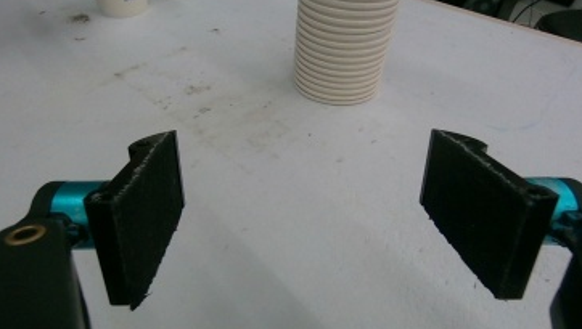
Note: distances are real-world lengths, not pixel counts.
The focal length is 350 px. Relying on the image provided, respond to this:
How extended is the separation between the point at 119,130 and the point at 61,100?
0.069 metres

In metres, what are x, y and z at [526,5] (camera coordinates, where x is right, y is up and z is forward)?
(1.104, 0.747, 1.699)

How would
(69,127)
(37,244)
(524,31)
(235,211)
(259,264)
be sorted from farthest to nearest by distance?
(524,31) → (69,127) → (235,211) → (259,264) → (37,244)

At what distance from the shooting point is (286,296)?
0.162 metres

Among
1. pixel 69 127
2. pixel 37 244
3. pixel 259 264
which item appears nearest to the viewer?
pixel 37 244

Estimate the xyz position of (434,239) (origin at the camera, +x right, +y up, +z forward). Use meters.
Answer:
(0.077, -0.040, 0.189)

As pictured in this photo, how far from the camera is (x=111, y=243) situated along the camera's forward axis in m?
0.070

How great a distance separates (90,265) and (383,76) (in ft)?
0.864

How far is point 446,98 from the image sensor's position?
0.949ft

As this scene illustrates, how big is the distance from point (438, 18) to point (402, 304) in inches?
14.12

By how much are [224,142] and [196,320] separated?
0.399 feet

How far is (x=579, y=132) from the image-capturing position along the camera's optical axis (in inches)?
10.42

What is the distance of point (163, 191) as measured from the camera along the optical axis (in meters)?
0.096

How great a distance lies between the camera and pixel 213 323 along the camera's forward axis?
5.96 inches

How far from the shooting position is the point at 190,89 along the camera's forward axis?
285 mm

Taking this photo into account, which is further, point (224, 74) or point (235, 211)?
point (224, 74)

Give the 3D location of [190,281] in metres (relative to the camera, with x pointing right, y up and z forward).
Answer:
(-0.049, -0.057, 0.165)

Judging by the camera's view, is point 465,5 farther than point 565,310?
Yes

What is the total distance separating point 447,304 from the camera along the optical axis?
0.537 feet

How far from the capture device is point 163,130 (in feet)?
0.806

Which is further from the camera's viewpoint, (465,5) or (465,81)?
(465,5)

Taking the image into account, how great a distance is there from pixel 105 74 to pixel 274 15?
7.88 inches

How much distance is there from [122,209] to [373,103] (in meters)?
0.238
